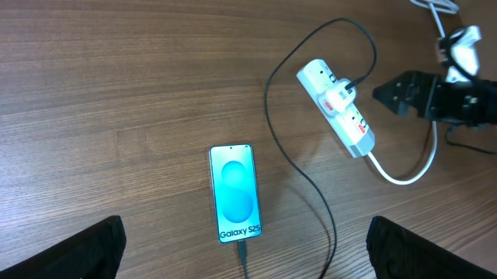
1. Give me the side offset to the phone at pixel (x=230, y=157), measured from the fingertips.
Left by 2.9 centimetres
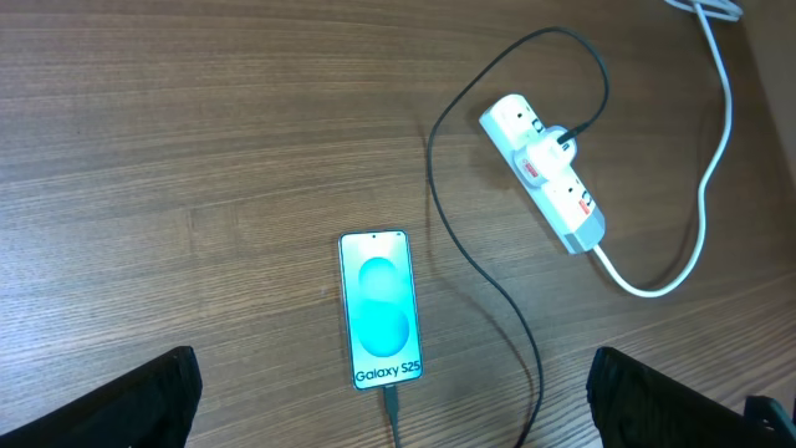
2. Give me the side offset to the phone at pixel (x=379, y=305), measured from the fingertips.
Left by 1.8 centimetres
